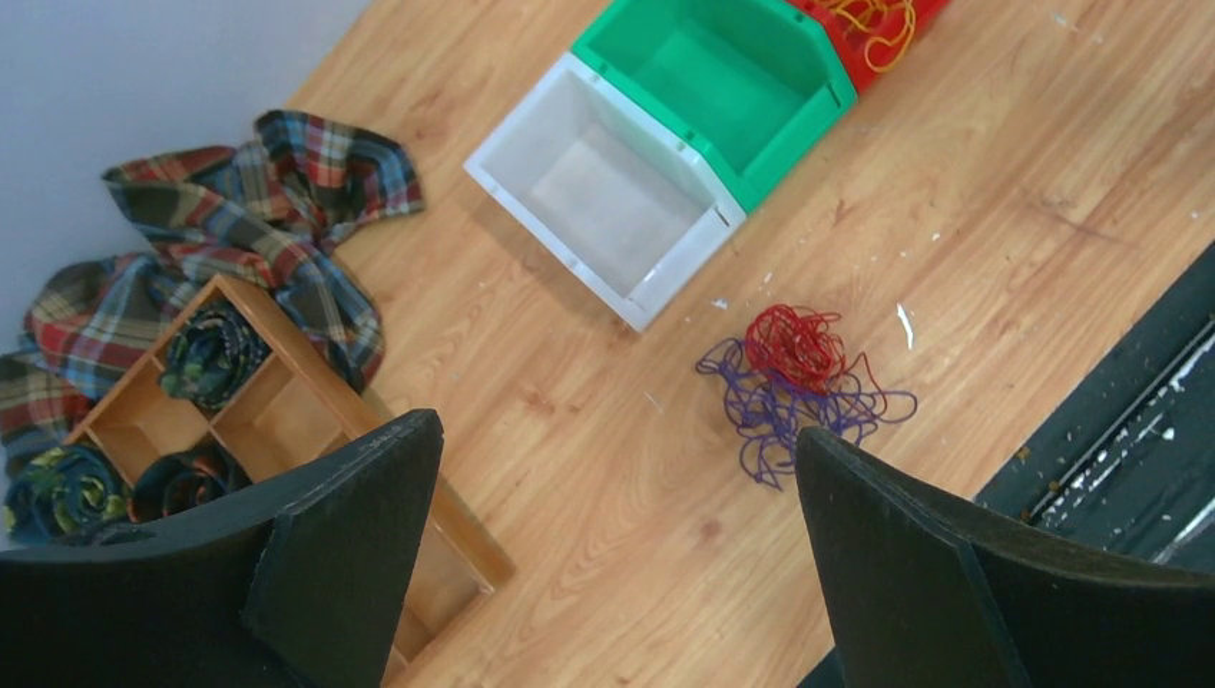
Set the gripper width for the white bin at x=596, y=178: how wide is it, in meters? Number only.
0.119
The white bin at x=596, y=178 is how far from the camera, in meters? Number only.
0.531
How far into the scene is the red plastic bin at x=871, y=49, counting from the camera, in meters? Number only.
0.450
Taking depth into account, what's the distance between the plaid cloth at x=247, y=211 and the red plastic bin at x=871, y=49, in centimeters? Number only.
54.3
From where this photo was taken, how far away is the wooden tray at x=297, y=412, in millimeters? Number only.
536
